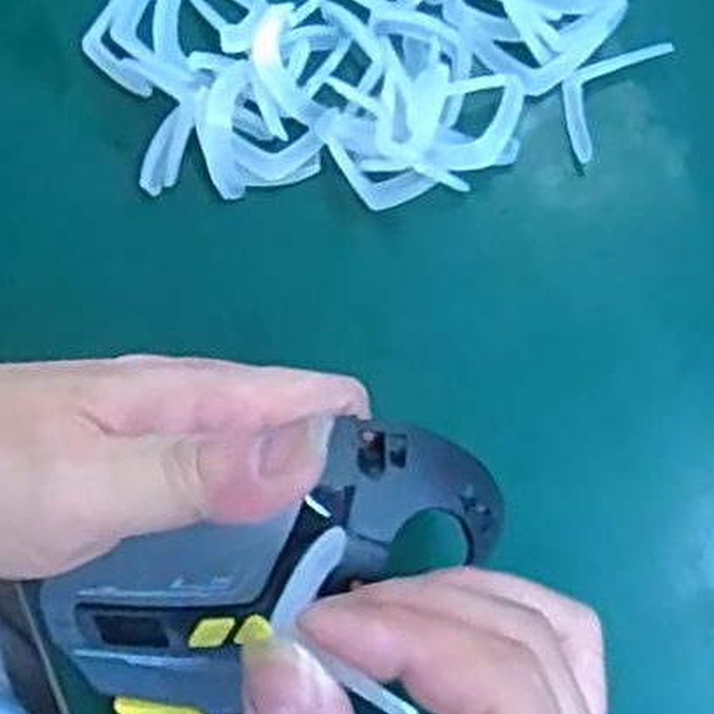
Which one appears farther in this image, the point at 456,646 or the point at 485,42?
the point at 485,42

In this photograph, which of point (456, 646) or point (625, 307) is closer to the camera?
point (456, 646)

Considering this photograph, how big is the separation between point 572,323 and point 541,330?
0.011 m

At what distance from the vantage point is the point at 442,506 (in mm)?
276

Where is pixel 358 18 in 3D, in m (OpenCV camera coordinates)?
(0.001, -0.114, 0.366)

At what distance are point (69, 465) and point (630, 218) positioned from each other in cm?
20.8

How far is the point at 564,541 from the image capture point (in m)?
0.340

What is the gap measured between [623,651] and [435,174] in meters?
0.159

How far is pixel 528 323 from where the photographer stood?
0.357m

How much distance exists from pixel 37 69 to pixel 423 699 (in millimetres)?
254

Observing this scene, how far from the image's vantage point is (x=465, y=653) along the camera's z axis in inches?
8.50

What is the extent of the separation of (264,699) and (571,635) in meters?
0.080

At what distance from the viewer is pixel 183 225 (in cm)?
36.3

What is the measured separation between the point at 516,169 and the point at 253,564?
0.549 feet

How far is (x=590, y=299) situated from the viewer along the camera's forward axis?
0.358m

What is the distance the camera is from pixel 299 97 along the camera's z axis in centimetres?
35.9

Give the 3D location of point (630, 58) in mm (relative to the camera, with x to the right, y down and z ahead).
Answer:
(90, -99, 364)

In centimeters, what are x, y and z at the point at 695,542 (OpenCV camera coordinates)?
(10.4, 5.7, 33.9)

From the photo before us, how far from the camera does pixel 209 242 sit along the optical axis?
1.191 feet

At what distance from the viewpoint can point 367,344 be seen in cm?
35.8
